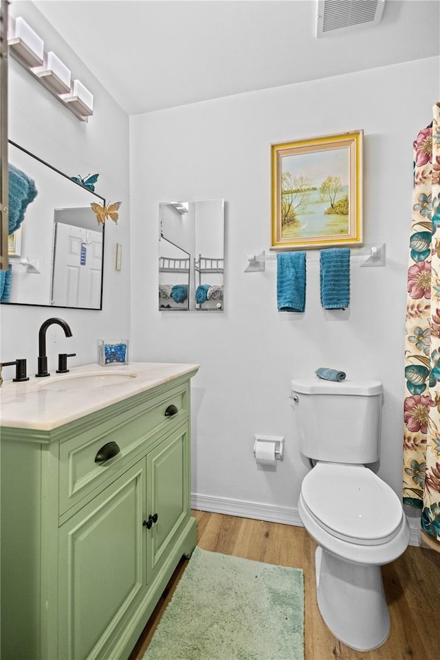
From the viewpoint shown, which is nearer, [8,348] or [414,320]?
[8,348]

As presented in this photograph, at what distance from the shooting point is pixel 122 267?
6.69 feet

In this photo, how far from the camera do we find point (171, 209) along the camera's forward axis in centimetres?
201

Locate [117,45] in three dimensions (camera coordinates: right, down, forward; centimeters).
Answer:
(-49, -135, 159)

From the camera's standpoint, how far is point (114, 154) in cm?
196

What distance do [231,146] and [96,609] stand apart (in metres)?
2.12

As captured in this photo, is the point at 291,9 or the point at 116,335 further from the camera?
the point at 116,335

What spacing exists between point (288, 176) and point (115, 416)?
1531 millimetres

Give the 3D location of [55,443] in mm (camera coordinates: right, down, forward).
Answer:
(-380, 262, 779)

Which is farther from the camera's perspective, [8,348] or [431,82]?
[431,82]

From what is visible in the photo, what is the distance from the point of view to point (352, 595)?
3.99 ft

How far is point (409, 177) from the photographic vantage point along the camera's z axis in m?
1.69

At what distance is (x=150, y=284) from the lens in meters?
2.10

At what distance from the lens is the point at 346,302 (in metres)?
1.69

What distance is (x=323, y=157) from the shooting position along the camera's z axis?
1782 millimetres

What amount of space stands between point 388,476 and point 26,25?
2556 millimetres

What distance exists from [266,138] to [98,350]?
4.82 feet

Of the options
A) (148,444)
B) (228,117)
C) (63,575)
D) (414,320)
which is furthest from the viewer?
(228,117)

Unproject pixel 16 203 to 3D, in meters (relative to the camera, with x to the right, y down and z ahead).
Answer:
(-0.77, -0.48, 1.28)

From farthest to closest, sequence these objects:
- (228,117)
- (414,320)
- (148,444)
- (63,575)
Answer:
(228,117)
(414,320)
(148,444)
(63,575)

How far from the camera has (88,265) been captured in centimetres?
173

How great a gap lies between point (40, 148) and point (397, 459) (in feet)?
7.29

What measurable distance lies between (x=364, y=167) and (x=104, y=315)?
5.20ft
